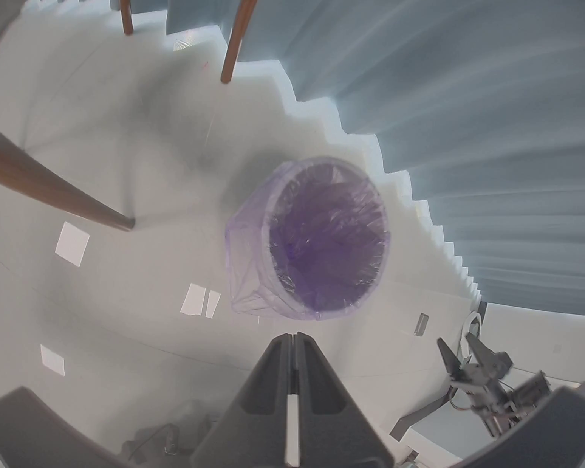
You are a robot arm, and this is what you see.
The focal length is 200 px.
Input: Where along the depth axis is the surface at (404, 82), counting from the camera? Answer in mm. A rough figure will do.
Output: about 337 mm
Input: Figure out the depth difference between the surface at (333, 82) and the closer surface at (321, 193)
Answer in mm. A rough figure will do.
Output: about 115 mm
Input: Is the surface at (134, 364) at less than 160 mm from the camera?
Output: nope
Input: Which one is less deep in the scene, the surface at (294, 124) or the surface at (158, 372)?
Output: the surface at (158, 372)
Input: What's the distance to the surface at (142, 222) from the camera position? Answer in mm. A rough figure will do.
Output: about 342 mm
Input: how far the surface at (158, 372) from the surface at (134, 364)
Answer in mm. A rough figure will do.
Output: about 61 mm
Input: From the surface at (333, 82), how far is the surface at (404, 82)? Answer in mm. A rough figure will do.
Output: about 181 mm
